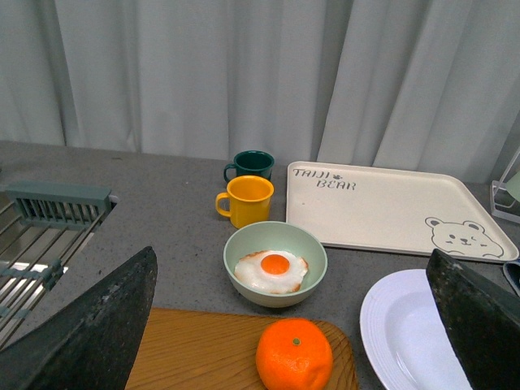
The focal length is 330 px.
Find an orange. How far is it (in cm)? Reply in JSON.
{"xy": [294, 355], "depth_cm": 29.7}
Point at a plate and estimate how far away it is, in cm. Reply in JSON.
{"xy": [406, 341], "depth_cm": 38.2}
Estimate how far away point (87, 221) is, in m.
0.636
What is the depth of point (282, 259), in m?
0.454
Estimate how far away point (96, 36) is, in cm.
62.5
